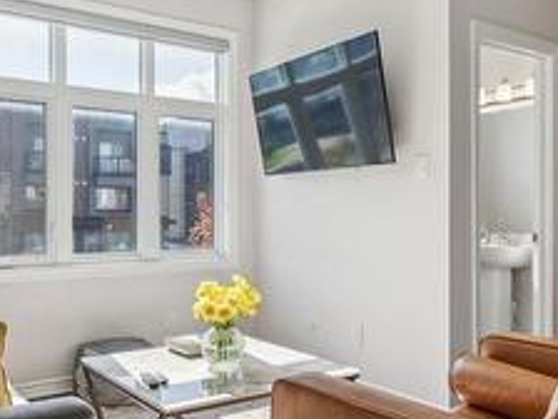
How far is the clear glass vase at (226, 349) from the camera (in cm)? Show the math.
Opposite edges: (223, 326), (223, 379)
Actual size ≈ 22.5 cm
Apparent size = 379 - 326 = 53 px
Focal length ≈ 600 px
Depth = focal length × actual size / apparent size = 600 × 22.5 / 53 = 254.7 cm
